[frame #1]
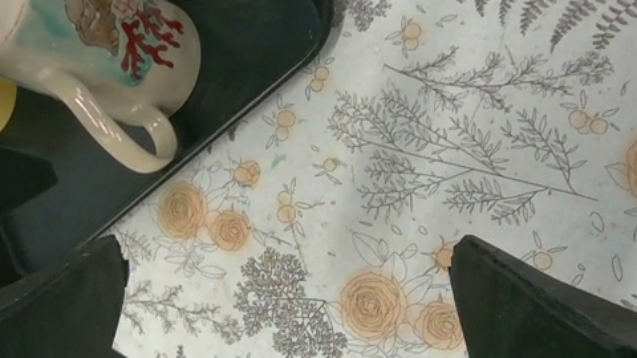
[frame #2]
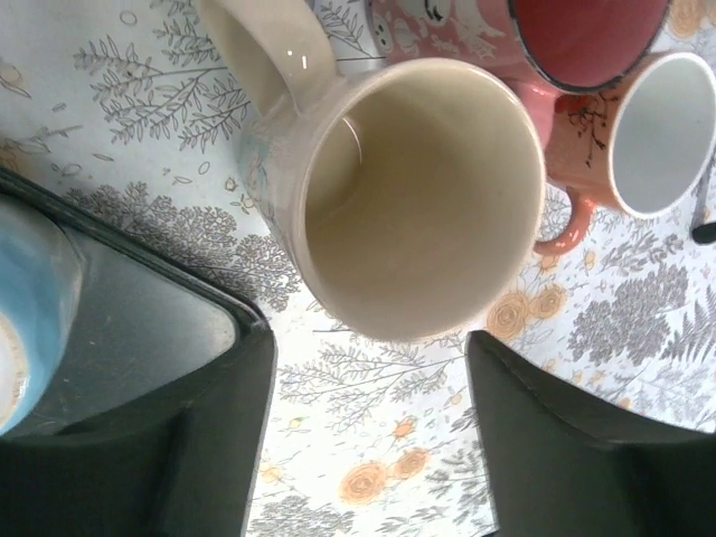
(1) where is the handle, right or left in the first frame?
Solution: left
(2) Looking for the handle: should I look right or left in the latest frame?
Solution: right
